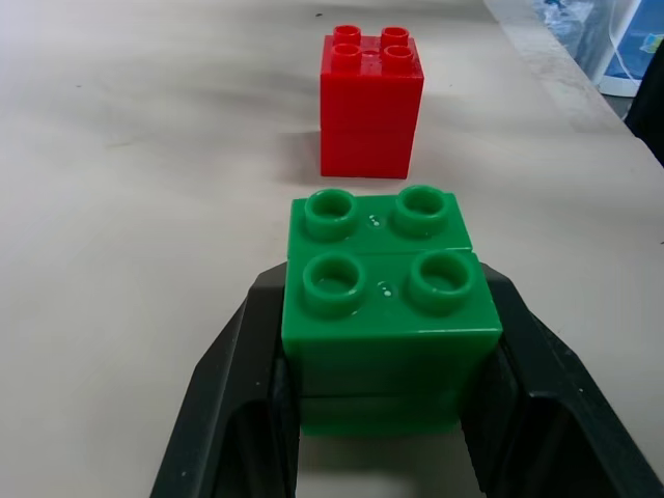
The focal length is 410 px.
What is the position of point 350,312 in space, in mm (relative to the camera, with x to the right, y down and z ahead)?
(3, 10, 63)

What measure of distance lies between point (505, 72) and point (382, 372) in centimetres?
18.8

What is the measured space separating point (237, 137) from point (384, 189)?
0.061m

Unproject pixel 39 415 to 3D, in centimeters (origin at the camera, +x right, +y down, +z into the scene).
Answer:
(-6.2, 3.5, 8.5)

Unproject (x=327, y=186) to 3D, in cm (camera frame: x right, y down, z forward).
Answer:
(-0.2, -2.1, 13.8)

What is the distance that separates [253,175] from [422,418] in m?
0.095

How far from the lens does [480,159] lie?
14.8 centimetres

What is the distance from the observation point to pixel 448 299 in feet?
0.203

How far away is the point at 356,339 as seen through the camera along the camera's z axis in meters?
0.062

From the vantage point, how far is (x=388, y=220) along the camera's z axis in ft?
0.258

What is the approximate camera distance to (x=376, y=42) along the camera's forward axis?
13.5cm

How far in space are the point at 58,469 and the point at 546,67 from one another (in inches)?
9.70

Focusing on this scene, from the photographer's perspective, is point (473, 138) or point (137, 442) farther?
point (473, 138)

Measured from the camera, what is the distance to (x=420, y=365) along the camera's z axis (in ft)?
0.218

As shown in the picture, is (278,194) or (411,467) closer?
(411,467)

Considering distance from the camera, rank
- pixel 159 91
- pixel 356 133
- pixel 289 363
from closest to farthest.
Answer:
pixel 289 363, pixel 356 133, pixel 159 91

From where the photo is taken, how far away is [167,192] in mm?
133

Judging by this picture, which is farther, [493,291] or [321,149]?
[321,149]

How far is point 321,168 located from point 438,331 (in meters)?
0.090

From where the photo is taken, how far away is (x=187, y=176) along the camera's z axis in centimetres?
13.8

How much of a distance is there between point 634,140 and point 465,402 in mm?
149

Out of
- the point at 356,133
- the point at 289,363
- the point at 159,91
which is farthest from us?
the point at 159,91

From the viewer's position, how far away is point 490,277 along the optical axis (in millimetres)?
84
